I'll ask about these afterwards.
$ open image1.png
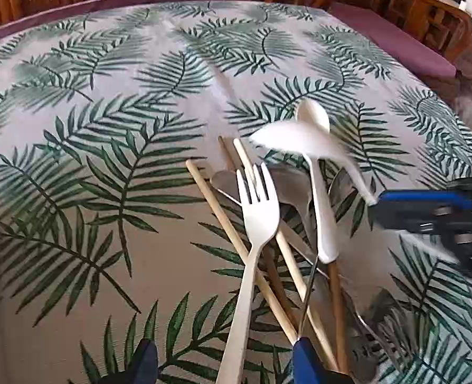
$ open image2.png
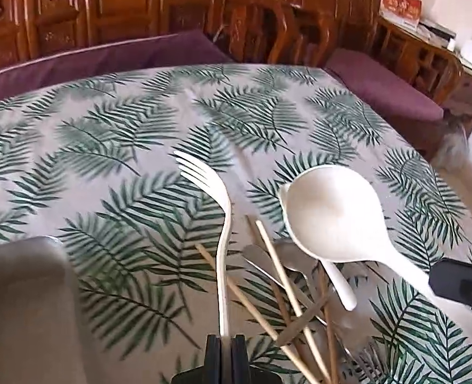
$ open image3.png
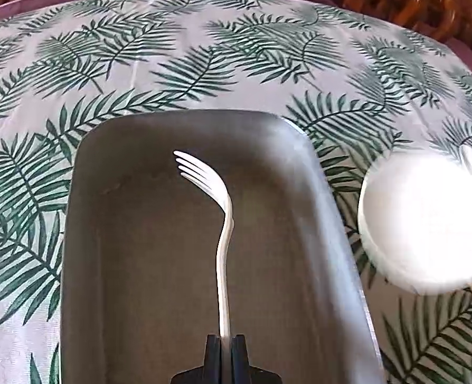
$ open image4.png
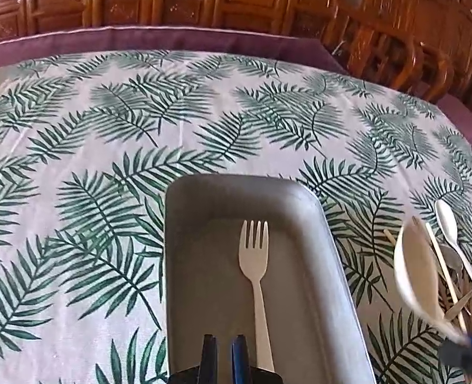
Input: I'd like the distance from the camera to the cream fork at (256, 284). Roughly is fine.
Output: The cream fork at (256, 284) sits about 0.25 m away.
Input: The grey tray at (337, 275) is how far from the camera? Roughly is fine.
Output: It's roughly 0.21 m from the lens.
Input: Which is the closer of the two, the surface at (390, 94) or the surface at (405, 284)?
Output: The surface at (405, 284) is nearer.
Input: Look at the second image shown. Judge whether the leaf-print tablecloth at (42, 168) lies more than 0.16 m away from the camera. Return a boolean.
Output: true
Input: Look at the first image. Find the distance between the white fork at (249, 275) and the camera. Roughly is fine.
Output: The depth is 0.17 m.
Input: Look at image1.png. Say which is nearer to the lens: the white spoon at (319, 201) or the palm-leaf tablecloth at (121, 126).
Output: The closer one is the white spoon.
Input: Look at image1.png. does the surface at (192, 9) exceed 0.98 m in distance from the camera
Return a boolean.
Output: false
